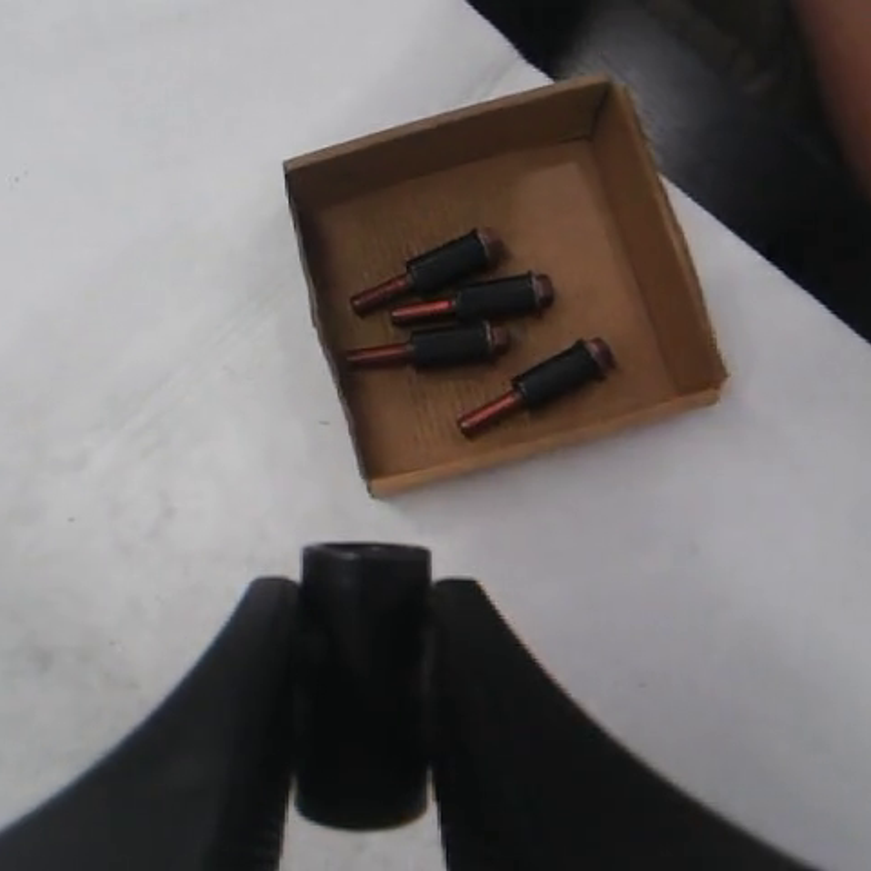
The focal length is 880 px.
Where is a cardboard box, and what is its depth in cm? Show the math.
Pixel: (547, 164)
Edges: (319, 334), (678, 228)
Size in the image = √((678 − 319)² + (334 − 228)²) = 374 px
Physical size ≈ 16.5 cm
Distance = focal length × physical size ÷ size in the image = 880 × 16.5 ÷ 374 = 38.8 cm
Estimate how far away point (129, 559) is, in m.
0.40
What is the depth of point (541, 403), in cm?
39.4
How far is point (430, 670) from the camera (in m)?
0.11
